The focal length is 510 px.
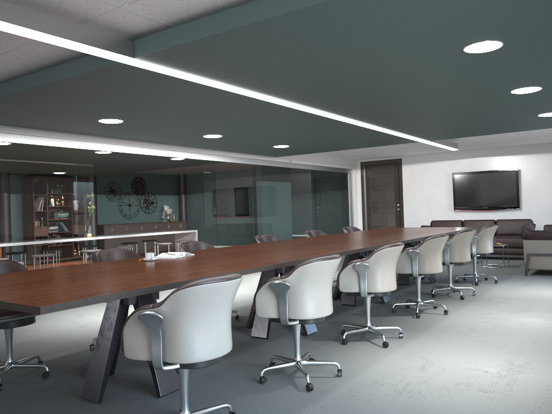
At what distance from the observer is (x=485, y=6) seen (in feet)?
8.48

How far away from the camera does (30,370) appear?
3499 mm

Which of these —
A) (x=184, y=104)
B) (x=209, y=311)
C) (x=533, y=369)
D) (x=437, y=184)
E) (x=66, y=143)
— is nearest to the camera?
(x=209, y=311)

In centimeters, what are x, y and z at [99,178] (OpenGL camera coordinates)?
(-461, 73, -1339)

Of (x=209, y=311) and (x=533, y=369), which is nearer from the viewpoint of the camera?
(x=209, y=311)

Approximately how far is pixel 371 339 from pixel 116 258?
219 centimetres

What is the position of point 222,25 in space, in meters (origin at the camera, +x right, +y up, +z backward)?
(-0.29, 1.00, -2.82)

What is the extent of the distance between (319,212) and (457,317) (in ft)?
21.0

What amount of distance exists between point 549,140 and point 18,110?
9.11m

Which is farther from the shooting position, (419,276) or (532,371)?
(419,276)

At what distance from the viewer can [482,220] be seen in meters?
10.1

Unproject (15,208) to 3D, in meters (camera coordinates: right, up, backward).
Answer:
(-2.86, -0.02, -5.62)

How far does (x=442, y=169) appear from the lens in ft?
37.1

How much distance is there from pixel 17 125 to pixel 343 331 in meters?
3.99

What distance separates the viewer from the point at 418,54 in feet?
11.0

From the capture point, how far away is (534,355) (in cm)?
350

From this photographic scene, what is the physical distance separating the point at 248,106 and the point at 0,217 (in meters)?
2.96

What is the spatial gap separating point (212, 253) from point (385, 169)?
859 centimetres

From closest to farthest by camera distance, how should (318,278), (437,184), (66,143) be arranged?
1. (318,278)
2. (66,143)
3. (437,184)

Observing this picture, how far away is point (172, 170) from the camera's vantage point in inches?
554

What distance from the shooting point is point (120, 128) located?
19.0 ft

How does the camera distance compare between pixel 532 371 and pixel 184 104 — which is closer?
pixel 532 371

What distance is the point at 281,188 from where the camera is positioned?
9899 millimetres
